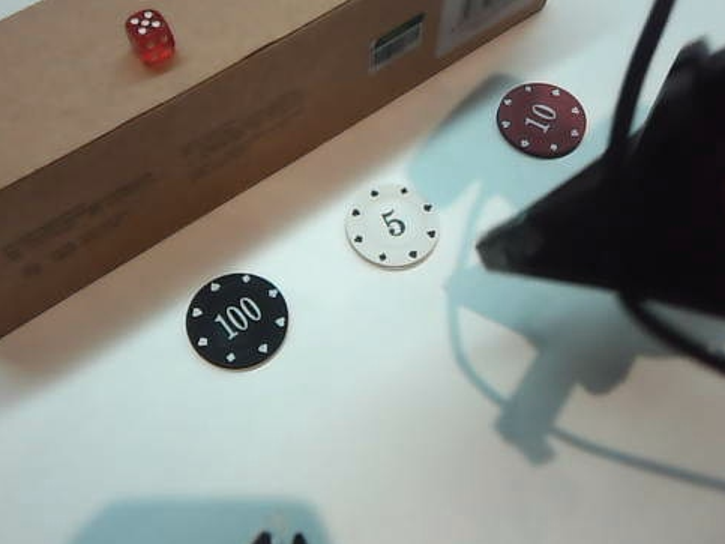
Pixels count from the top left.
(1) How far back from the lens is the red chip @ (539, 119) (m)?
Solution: Roughly 0.300 m
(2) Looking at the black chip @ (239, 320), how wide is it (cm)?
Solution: Roughly 3.8 cm
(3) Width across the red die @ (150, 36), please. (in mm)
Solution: Roughly 13 mm
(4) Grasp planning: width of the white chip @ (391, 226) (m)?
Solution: Roughly 0.038 m
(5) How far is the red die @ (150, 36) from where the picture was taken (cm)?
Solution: Roughly 21.6 cm
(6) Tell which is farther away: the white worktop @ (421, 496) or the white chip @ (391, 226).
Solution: The white chip
